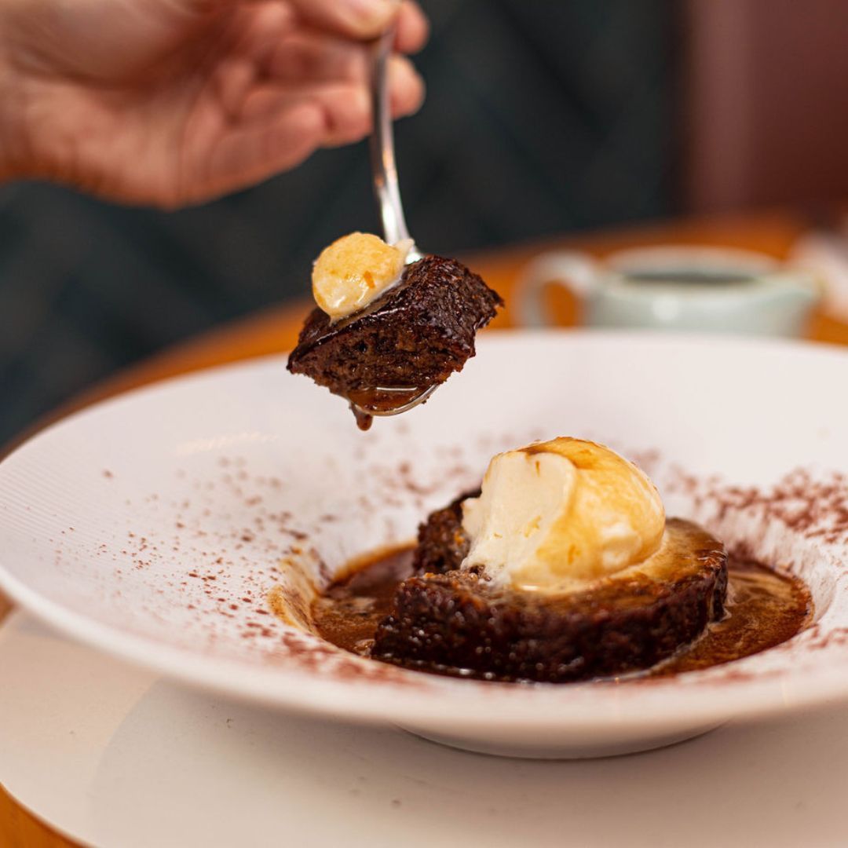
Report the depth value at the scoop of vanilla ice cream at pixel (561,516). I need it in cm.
around 33 cm

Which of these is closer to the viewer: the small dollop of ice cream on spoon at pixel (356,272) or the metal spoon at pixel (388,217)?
the small dollop of ice cream on spoon

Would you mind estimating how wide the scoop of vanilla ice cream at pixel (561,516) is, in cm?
around 4 cm

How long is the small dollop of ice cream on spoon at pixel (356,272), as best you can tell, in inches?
around 1 in

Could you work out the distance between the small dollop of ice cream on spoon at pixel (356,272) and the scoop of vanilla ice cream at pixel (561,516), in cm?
around 7 cm

